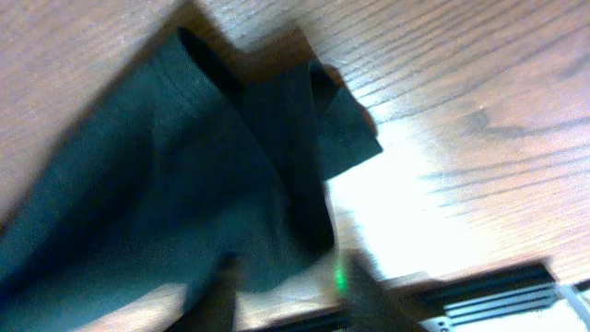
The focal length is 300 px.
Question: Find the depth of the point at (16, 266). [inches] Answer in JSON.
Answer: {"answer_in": 9.1}

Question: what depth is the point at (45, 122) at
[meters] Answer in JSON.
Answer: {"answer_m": 0.177}

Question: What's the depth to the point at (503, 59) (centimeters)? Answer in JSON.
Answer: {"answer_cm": 16.2}

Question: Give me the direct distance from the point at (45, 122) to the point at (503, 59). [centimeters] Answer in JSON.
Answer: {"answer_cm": 26.6}

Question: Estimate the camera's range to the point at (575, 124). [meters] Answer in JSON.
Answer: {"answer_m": 0.190}

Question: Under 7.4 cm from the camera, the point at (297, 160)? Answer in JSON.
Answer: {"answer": false}

